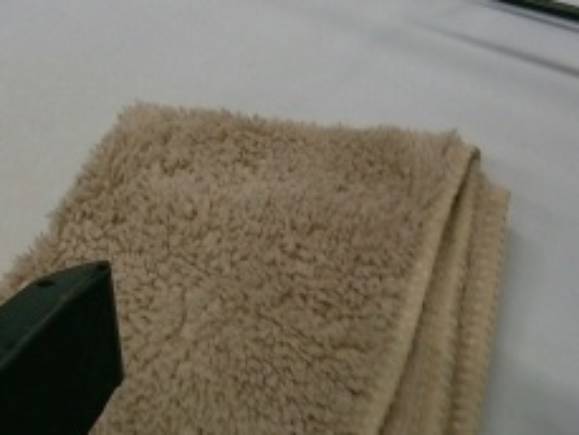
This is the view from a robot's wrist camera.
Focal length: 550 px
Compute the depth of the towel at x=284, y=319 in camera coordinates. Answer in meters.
0.13 m.
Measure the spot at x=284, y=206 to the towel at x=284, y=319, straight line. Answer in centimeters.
3 cm.
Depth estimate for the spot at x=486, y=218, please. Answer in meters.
0.14 m.
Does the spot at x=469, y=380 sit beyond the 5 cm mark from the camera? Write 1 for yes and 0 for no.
1
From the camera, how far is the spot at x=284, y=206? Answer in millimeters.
154 mm.
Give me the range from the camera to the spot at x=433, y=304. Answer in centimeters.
13 cm.
